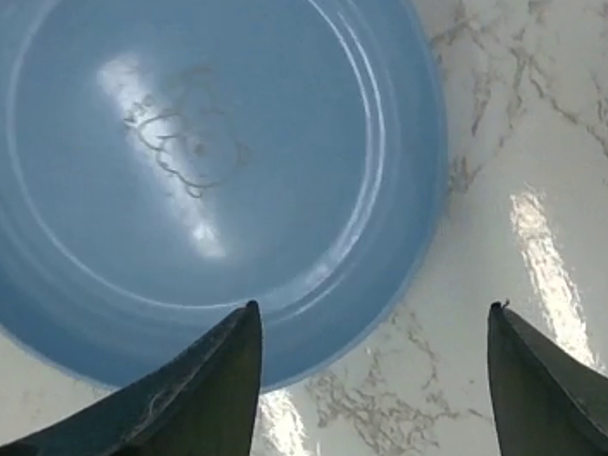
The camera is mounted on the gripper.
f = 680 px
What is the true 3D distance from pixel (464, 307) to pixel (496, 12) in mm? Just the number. 116
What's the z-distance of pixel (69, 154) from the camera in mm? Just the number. 296
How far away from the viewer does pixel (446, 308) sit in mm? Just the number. 265
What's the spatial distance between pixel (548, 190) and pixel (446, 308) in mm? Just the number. 62
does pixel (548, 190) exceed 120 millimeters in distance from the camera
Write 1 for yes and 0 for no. 1
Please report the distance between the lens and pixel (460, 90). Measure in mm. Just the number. 258
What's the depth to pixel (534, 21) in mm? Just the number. 250
